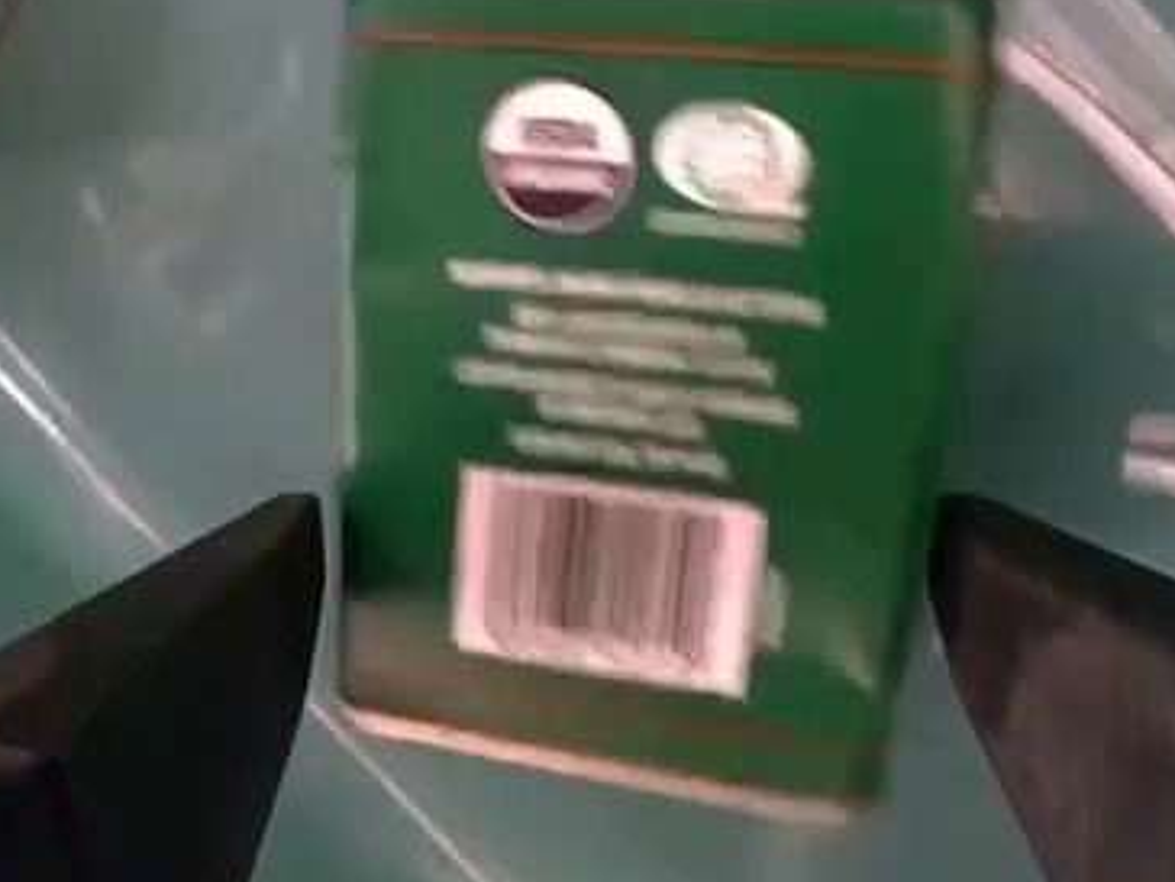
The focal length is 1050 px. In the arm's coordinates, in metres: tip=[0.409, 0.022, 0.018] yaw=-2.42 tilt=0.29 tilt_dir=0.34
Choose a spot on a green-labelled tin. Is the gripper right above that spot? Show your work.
Green-labelled tin: at (656, 357)
Going straight down, the gripper lands at: (639, 546)
Gap right in the picture ≈ 0.004 m
Gap up in the picture ≈ 0.024 m
Picture right, in the arm's axes = (cos(yaw), sin(yaw)) = (cos(-2.42), sin(-2.42)) = (-0.751, -0.661)
Picture up, in the arm's axes = (-sin(yaw), cos(yaw)) = (0.661, -0.751)
Move = gap right × picture right + gap up × picture up = 0.004 × (-0.751, -0.661) + 0.024 × (0.661, -0.751) = (0.013, -0.021) m
Goal = tip + move = (0.409, 0.022) + (0.013, -0.021) = (0.422, 0.001) m
Length of the move = √(0.013² + (-0.021)²) = 0.025 m
Lined up (within 0.02 m)? 0.025 ≥ 0.02, so no
